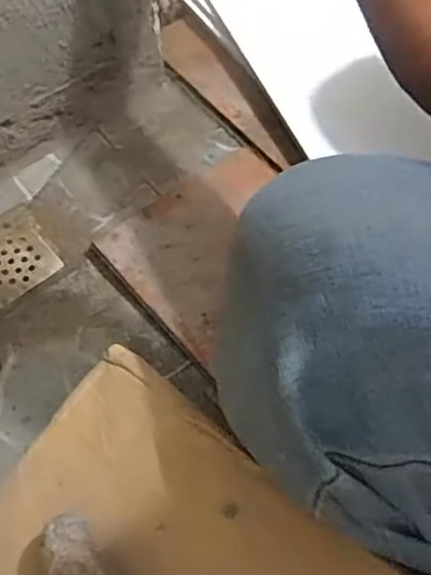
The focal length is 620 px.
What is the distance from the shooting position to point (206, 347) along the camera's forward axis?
23.20 inches

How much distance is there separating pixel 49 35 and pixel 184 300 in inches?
10.99

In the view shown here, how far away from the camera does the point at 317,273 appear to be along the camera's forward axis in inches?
8.09

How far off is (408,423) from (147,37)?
58.3 cm

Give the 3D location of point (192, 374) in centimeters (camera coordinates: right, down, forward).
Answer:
(-2.2, 8.3, 58.5)

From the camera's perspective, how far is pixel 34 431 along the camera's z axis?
54.2 centimetres

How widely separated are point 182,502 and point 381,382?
0.111 meters

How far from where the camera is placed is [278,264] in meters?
0.216

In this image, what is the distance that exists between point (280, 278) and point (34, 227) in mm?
503

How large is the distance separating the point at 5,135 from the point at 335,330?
543 millimetres

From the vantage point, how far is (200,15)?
0.745m

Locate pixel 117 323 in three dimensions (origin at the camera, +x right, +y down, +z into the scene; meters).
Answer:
(-0.097, 0.036, 0.611)

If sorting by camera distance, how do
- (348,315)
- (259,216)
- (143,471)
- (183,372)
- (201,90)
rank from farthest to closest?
(201,90)
(183,372)
(143,471)
(259,216)
(348,315)

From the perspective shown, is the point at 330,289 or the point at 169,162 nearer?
the point at 330,289

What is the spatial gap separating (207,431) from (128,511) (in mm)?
51

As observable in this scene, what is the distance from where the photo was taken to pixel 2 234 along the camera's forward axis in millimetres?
658

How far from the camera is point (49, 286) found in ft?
2.083

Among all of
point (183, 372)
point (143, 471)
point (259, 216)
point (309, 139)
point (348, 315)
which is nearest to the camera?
point (348, 315)

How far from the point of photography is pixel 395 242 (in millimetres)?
202

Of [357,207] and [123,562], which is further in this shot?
[123,562]

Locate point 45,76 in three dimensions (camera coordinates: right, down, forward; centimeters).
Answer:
(-17.0, -20.8, 62.9)

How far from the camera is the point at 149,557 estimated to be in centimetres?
25.6

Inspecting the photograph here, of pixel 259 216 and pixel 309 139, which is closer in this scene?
pixel 259 216
